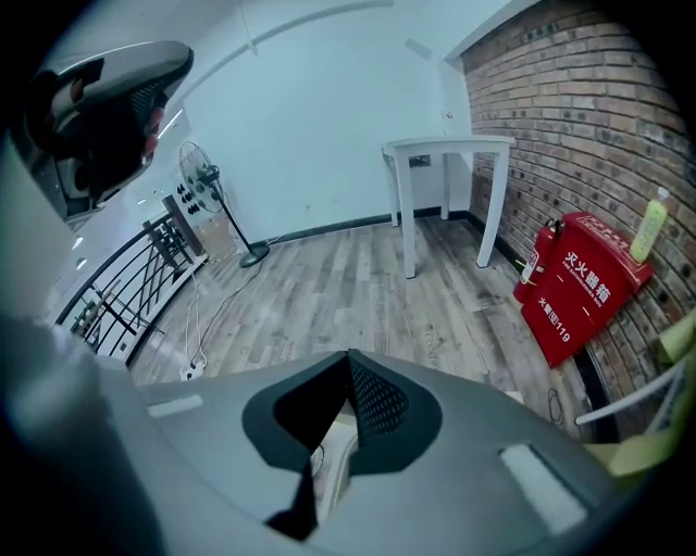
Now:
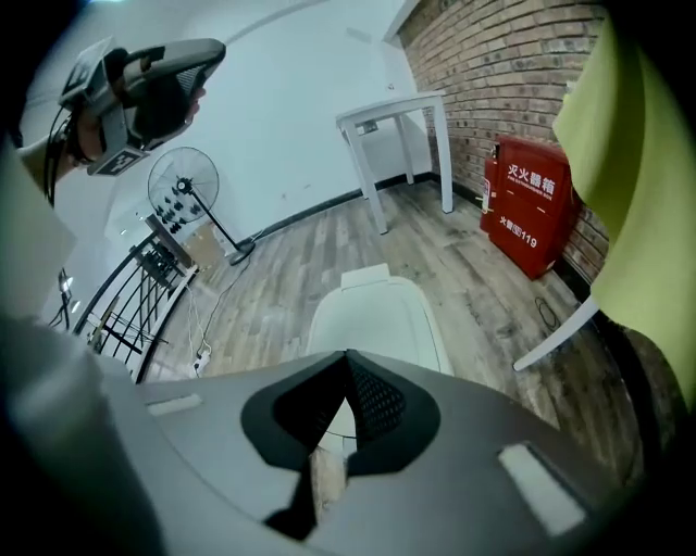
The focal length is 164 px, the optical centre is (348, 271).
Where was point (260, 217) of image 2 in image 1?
[279, 223]
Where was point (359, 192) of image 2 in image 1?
[388, 218]
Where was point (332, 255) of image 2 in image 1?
[349, 290]
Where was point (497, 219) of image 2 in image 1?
[536, 298]
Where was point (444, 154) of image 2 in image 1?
[495, 208]
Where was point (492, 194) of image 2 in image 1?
[537, 268]
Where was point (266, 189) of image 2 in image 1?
[291, 196]
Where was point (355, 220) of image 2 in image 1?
[380, 252]
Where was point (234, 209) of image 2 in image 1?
[253, 209]
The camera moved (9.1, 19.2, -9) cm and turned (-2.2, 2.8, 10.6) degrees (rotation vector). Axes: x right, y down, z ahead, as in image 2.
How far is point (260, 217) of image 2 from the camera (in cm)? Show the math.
In image 1: (279, 223)
Lens distortion: too large to triangulate
Depth ≈ 177.8 cm
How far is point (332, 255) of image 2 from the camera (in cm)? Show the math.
In image 1: (349, 290)
Lens distortion: small
Without the rotation = (349, 290) rotated by (2.2, -2.8, -10.6) degrees = (344, 284)
Parallax in y = 284 - 255 = 29 px
Pixels from centre = 284 - 271 = 13 px
Depth = (focal length · move down - pixels from centre · move ahead) / parallax = (164 · 19.2 - 13 · (-9)) / 29 = (3148.8 - (-117)) / 29 = 3265.8 / 29 = 112.6 cm
